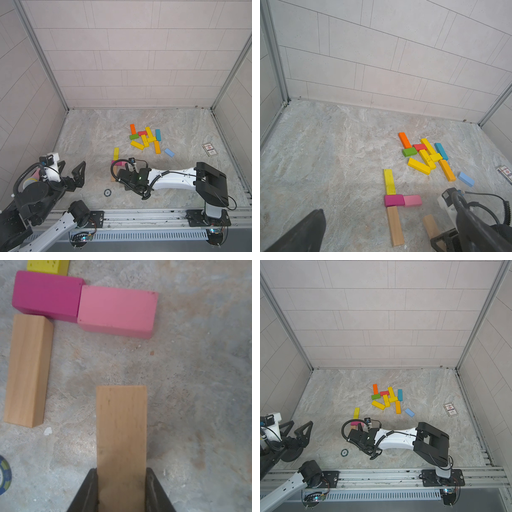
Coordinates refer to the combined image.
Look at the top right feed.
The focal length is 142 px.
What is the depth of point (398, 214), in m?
0.41
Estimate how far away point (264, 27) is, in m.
0.47
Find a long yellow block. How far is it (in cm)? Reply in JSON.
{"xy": [389, 181], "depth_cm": 46.2}
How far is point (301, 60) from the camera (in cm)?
57.1
